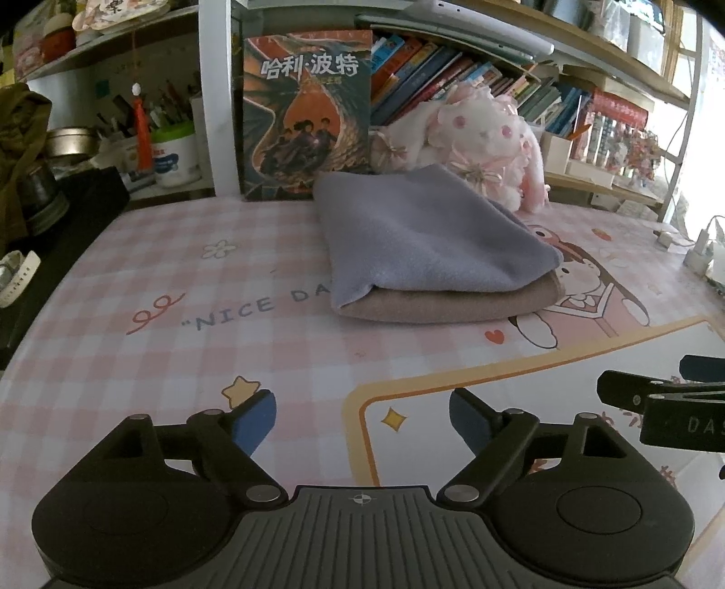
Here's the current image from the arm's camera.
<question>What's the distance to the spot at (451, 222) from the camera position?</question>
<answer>The spot at (451, 222) sits about 0.273 metres away.</answer>
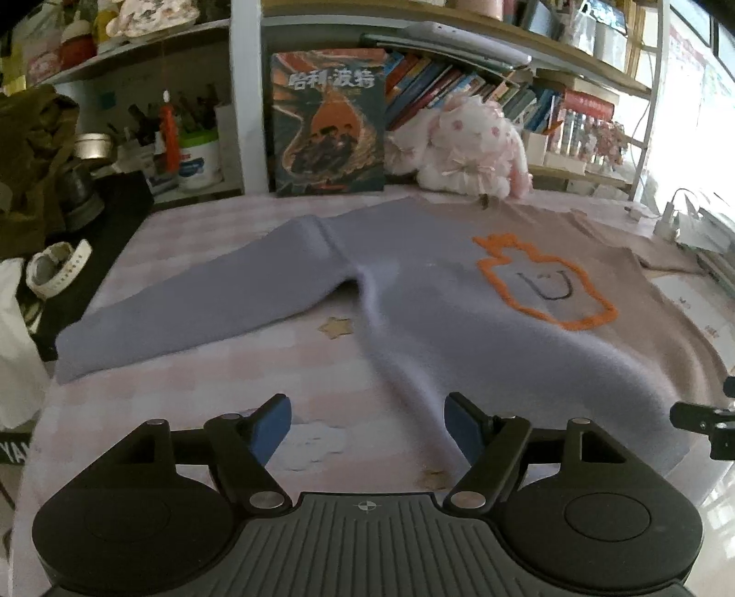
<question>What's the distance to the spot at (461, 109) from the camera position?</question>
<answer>The spot at (461, 109) sits about 0.441 metres away.</answer>
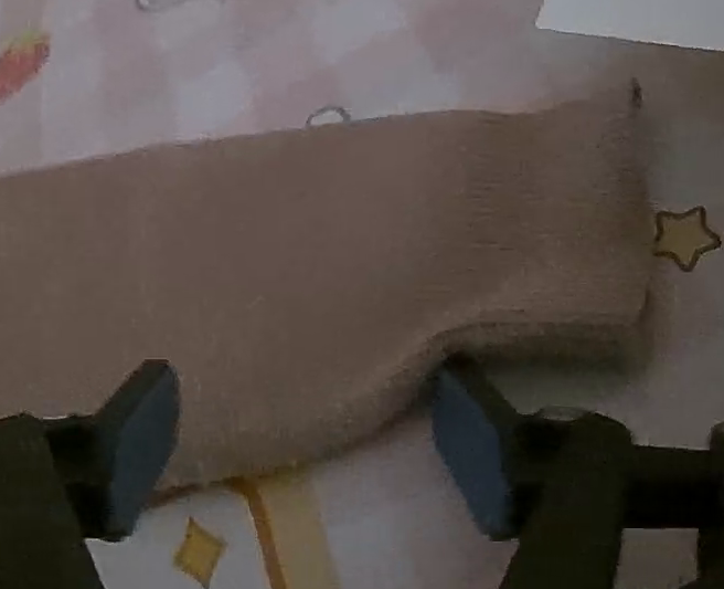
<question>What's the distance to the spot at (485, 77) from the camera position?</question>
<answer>The spot at (485, 77) sits about 0.210 metres away.</answer>
